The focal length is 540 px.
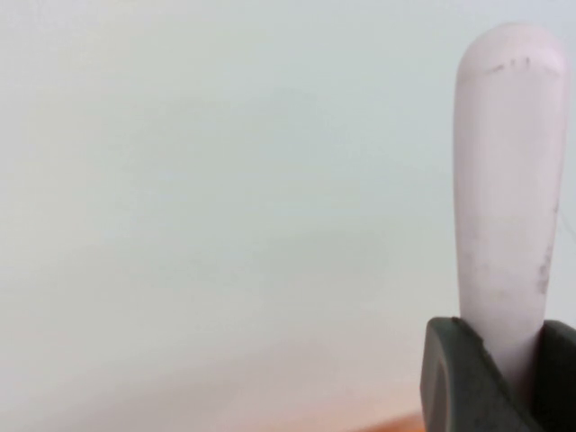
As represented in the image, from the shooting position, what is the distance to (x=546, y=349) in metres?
0.103

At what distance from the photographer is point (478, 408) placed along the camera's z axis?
0.254 ft

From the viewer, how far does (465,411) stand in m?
0.076

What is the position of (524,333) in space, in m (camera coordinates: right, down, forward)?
(0.048, 0.022, 0.109)

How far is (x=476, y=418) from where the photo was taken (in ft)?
0.246

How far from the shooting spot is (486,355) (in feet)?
0.308

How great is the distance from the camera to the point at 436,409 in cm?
9.9

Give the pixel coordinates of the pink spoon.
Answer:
(508, 181)

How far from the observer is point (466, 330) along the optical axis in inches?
4.13

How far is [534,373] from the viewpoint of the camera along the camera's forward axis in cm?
10.8

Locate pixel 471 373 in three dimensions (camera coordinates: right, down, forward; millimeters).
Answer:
(30, 24, 87)
